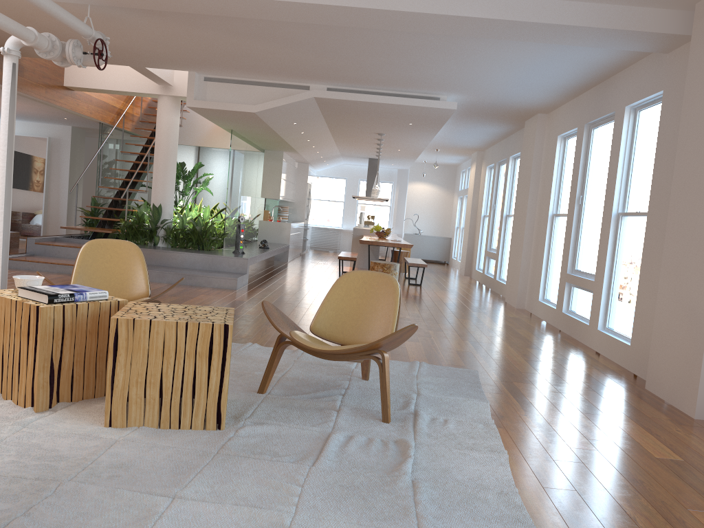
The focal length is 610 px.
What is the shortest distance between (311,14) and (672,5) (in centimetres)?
266

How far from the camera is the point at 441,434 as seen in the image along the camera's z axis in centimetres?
314

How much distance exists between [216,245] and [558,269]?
16.5 ft

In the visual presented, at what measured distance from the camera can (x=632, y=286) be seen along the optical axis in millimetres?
5383

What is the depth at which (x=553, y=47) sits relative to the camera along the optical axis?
5.35m

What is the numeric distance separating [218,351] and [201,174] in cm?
1101

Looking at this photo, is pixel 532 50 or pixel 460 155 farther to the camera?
pixel 460 155

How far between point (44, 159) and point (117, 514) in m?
11.7

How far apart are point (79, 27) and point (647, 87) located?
15.8 ft

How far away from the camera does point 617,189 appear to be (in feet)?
19.0

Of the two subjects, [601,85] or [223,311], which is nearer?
[223,311]

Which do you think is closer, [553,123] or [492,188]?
[553,123]

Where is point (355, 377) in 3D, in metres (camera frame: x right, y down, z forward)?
(0.02, 0.75, 4.07)

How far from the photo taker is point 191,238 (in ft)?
29.5

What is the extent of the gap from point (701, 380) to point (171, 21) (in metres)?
5.19

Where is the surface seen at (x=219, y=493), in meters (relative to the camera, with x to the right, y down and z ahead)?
(-0.49, 0.86, 2.27)

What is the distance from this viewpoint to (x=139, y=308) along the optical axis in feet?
10.1

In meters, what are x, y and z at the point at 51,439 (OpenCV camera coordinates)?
(-1.29, 0.76, 2.62)

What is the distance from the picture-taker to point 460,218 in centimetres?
1535

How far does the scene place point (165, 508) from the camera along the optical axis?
212 centimetres

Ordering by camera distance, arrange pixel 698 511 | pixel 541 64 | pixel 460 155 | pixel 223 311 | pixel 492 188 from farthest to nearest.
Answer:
1. pixel 460 155
2. pixel 492 188
3. pixel 541 64
4. pixel 223 311
5. pixel 698 511

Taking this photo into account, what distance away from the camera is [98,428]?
2.79 m

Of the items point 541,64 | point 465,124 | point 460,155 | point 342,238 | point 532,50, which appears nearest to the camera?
point 532,50
